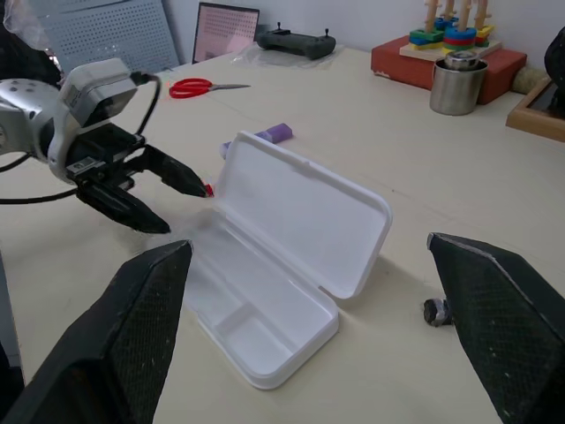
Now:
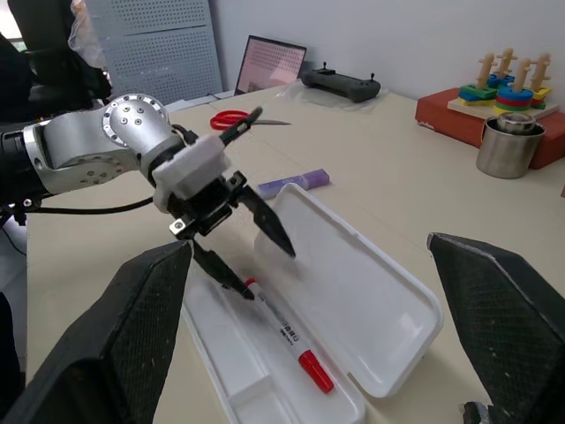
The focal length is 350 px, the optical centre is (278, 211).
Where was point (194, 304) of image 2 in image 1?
hidden
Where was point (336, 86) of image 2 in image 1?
[292, 45]
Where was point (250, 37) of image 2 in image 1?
[201, 4]
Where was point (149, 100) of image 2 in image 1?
moved
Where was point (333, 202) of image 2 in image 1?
[297, 153]
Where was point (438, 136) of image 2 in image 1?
[393, 84]
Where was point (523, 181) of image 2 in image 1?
[472, 116]
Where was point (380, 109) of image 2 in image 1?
[337, 64]
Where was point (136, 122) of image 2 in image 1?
moved
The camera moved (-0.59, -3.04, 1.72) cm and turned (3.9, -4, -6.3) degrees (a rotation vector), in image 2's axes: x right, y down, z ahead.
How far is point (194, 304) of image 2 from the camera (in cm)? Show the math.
Match in image 1: hidden, so can't triangulate
Estimated depth ≈ 33.9 cm
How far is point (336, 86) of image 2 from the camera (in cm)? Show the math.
Match in image 1: (292, 45)
Lens distortion: small
Corrected for the turn = (292, 45) rotated by (-3.9, 4, 6.3) degrees = (332, 76)
Disparity in y = 76 − 86 = -10 px
Pixels from centre = 76 − 211 = -135 px
Depth = (focal length × move down − pixels from centre × move ahead) / disparity = (350 × (-3.04) − (-135) × 1.72) / (-10) = (-1064 − (-232.2)) / (-10) = -831.8 / (-10) = 83.2 cm
